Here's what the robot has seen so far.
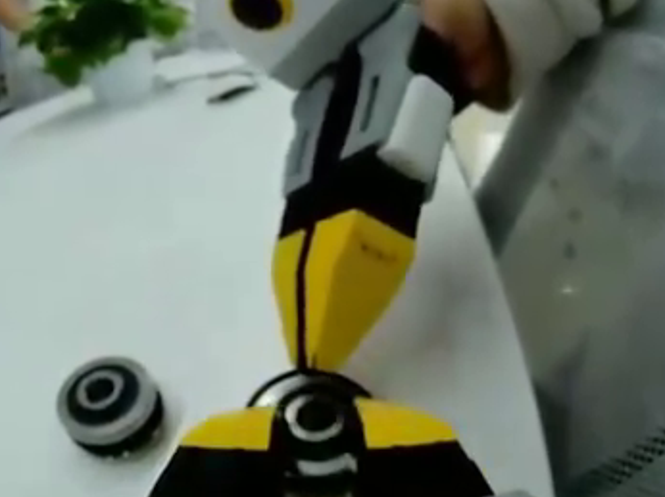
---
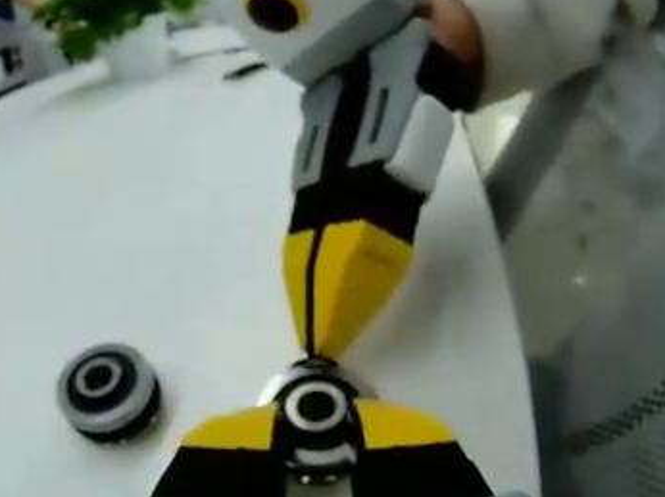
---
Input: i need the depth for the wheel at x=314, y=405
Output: 12.8 centimetres.
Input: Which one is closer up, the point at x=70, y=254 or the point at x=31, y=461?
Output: The point at x=31, y=461.
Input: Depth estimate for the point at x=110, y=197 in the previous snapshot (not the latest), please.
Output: 32.6 centimetres.
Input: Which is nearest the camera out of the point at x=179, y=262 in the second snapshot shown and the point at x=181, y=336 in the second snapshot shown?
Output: The point at x=181, y=336 in the second snapshot shown.
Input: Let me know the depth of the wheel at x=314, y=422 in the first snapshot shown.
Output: 12.5 centimetres.
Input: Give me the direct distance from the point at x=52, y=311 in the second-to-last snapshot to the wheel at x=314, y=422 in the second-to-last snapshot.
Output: 17.1 centimetres.
